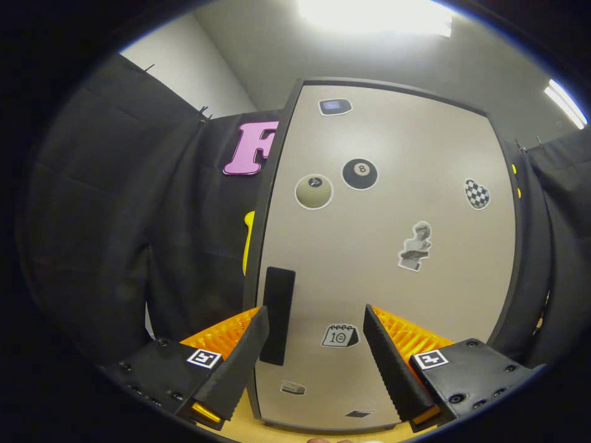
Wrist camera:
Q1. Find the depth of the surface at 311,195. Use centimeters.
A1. 22.9 centimeters

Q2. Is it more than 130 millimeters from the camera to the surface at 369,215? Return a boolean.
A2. True

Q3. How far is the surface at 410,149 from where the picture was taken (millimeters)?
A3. 214 millimeters

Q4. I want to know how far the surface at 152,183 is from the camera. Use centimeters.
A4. 74.5 centimeters

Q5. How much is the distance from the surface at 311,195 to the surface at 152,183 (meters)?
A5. 0.876 meters

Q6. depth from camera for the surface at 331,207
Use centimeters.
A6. 22.2 centimeters

